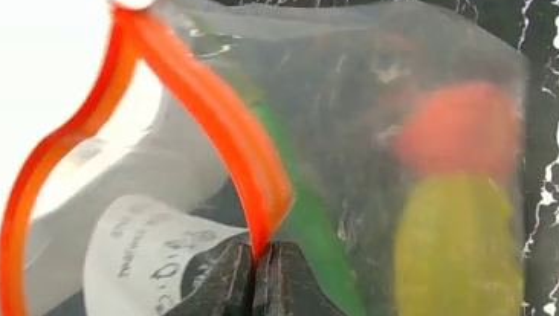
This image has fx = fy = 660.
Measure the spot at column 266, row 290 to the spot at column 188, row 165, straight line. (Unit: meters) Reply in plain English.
The distance from the spot at column 266, row 290 to the spot at column 188, row 165 is 0.315 meters.

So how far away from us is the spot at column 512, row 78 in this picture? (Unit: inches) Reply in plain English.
In this image, the depth of the spot at column 512, row 78 is roughly 17.6 inches.

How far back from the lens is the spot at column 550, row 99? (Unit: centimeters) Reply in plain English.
The range from the camera to the spot at column 550, row 99 is 42.9 centimeters.

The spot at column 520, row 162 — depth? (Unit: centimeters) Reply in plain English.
The spot at column 520, row 162 appears at a camera distance of 42.4 centimeters.

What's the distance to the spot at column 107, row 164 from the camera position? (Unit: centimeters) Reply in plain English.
The estimated depth of the spot at column 107, row 164 from the camera is 38.4 centimeters.

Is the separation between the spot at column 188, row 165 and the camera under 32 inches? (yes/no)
Yes.

